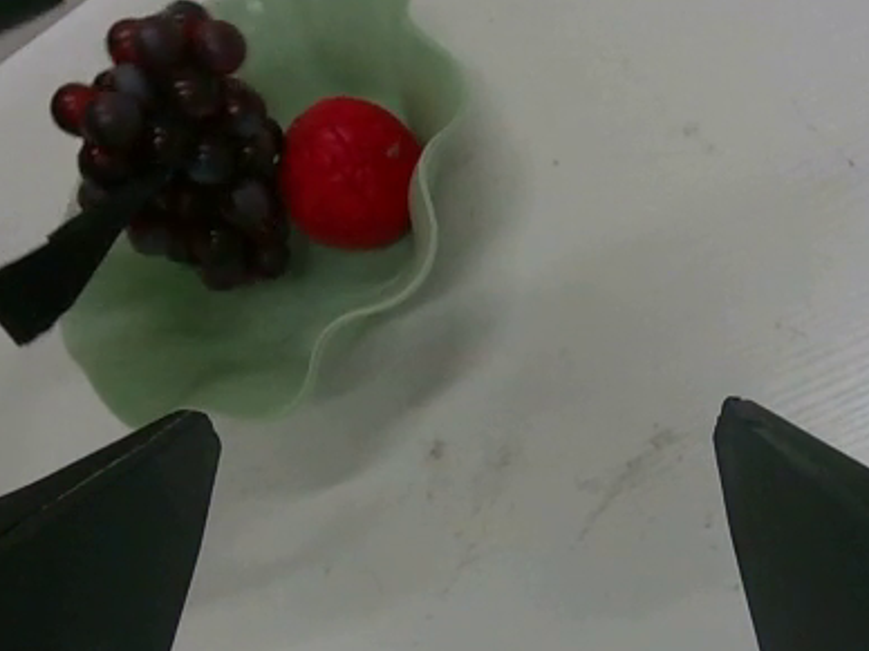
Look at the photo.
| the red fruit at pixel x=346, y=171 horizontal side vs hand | Left. |
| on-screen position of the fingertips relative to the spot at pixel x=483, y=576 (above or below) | Above. |
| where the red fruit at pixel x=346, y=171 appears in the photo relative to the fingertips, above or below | Above. |
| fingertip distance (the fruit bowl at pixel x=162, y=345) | 0.306 m. |
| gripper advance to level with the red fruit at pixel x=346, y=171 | 0.205 m. |
